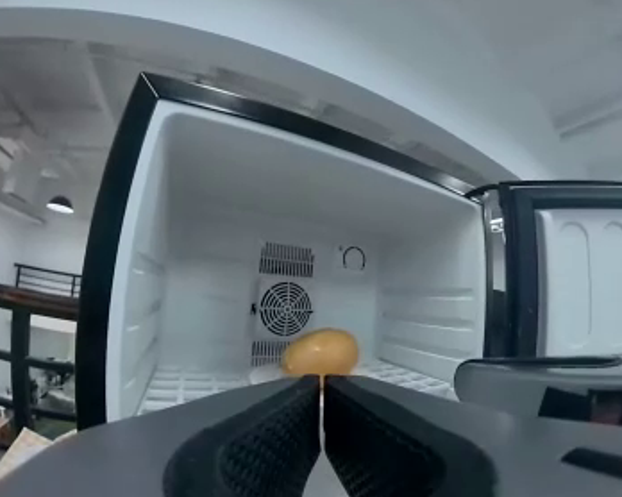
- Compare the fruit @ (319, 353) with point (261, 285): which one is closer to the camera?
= fruit @ (319, 353)
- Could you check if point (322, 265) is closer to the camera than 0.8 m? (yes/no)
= Yes.
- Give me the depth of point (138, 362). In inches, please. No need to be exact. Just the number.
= 8
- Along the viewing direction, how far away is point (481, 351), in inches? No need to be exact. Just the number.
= 11
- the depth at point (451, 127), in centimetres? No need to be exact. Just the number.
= 167
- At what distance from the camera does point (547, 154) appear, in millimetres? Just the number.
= 2602
